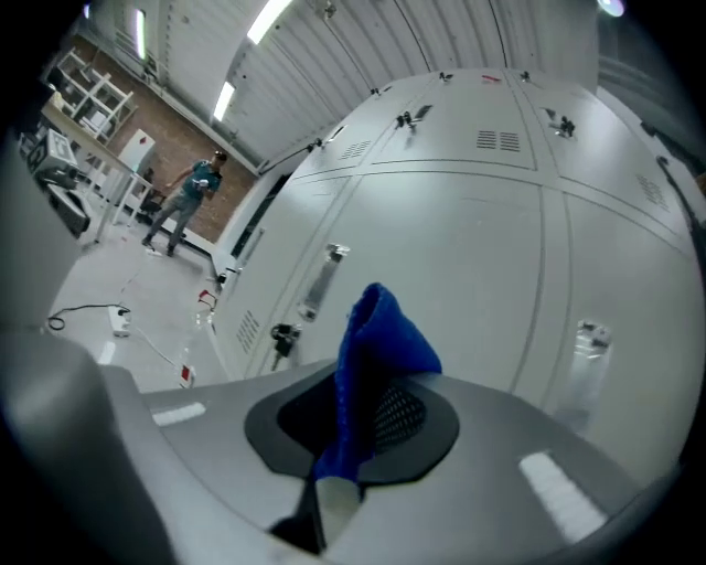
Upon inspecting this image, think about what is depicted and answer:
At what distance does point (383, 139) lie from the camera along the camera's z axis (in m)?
0.29

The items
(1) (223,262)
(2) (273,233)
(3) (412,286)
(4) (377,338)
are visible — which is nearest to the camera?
(4) (377,338)

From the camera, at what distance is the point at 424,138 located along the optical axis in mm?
228

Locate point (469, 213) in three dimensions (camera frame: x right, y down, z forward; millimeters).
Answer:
(122, -72, 149)

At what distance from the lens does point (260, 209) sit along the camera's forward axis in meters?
2.89

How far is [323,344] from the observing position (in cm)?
18.2

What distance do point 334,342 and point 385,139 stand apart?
390mm

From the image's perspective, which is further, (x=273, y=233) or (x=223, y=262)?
(x=223, y=262)

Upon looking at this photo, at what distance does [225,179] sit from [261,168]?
0.89m

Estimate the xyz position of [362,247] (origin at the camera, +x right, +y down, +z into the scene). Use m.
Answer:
(0.010, -0.042, 0.204)

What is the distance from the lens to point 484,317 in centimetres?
11.4

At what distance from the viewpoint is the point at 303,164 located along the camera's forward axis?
0.44m

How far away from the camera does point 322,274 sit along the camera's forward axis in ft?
0.73

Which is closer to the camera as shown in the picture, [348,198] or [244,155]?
[348,198]

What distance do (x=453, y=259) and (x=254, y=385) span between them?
0.17 m

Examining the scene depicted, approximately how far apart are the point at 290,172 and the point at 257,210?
3.336ft

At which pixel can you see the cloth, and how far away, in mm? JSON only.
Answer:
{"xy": [375, 339], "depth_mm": 81}

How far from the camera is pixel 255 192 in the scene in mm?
2814
